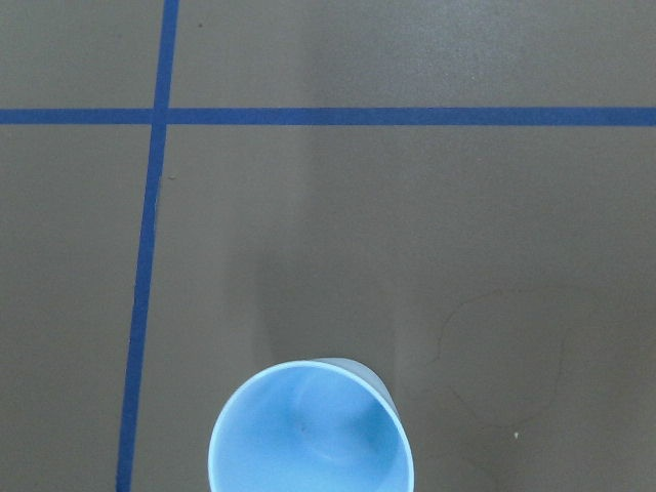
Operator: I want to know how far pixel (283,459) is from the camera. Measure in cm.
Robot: 23.1
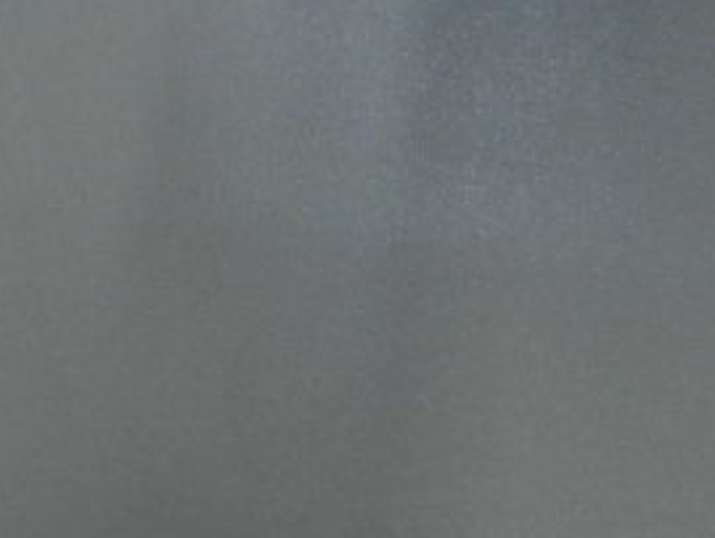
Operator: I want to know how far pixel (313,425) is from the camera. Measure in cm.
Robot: 34.5
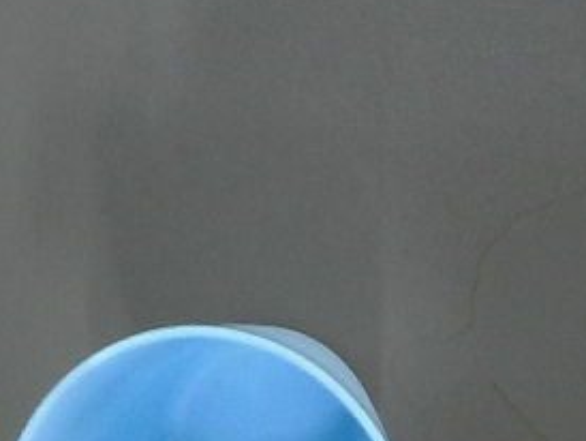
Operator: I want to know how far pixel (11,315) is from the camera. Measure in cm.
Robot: 27.4
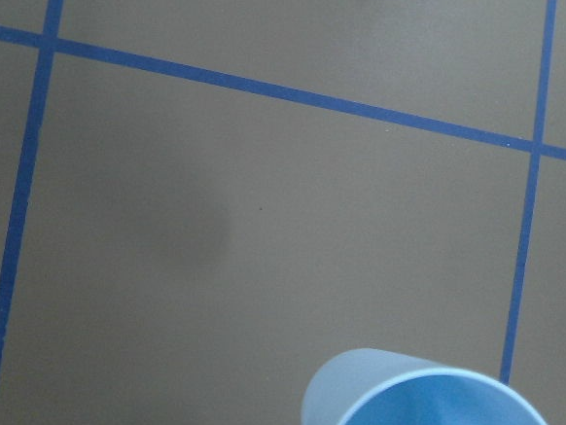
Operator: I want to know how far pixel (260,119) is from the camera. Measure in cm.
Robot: 34.6
